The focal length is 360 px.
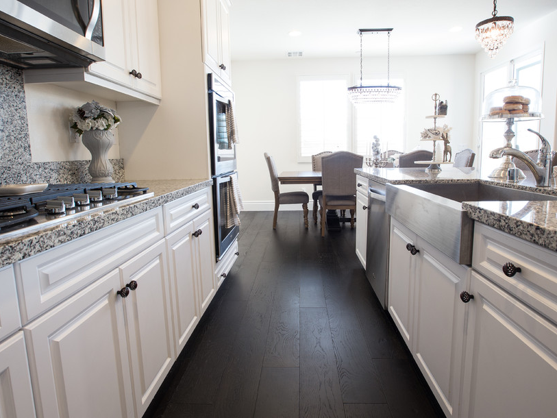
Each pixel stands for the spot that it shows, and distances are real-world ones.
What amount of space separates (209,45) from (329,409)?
2.20 metres

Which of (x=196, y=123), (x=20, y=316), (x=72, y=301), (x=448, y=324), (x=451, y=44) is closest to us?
(x=20, y=316)

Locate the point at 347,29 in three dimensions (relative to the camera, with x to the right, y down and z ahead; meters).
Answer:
(0.91, -2.37, 4.74)

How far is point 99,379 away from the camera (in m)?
1.03

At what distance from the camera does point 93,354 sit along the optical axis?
1.00 m

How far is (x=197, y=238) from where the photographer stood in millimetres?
2048

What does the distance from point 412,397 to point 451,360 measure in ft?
1.39

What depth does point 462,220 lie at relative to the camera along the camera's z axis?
1058 millimetres

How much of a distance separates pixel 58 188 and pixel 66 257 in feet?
2.26

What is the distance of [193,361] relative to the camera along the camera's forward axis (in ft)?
5.92

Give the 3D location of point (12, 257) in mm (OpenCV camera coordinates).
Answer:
(-510, 93, 698)

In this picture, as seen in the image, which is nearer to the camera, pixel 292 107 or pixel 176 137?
pixel 176 137

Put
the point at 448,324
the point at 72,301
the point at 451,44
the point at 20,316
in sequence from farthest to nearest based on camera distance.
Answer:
the point at 451,44, the point at 448,324, the point at 72,301, the point at 20,316

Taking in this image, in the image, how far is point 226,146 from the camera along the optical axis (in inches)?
111

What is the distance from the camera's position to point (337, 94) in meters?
6.17

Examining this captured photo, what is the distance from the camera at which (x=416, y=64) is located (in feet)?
20.1

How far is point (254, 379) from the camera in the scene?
1.66 metres

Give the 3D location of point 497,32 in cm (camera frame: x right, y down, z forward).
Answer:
(184, -148, 301)

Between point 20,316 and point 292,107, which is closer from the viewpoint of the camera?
point 20,316

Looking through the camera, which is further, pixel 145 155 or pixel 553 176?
pixel 145 155

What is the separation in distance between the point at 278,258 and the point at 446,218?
2459mm

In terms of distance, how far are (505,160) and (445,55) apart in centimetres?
509

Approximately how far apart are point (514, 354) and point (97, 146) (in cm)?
193
